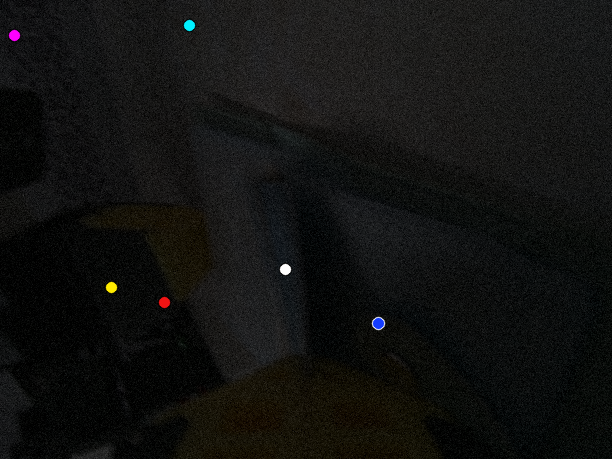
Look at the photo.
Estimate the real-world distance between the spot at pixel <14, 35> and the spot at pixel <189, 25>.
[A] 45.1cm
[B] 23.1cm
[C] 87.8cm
A
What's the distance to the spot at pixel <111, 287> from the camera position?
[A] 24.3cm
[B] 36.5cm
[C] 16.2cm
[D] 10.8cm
C
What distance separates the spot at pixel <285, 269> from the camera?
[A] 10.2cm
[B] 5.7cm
A
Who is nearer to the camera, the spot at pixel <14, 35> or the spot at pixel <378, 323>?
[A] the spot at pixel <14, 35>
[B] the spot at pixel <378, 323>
B
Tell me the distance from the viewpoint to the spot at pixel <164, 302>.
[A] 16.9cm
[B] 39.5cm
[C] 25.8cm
A
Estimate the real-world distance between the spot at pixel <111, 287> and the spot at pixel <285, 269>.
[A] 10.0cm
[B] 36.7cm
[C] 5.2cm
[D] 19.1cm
A
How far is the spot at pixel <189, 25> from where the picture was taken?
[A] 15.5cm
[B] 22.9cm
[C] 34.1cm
A
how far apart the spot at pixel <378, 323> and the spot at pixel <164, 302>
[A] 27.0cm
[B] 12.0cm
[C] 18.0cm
B
